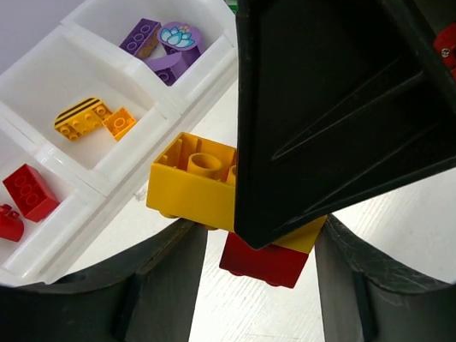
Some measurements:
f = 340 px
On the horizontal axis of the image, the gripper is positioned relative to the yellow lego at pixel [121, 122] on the right.
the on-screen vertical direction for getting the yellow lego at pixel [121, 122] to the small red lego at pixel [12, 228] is down
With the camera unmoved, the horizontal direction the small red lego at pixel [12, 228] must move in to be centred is right.
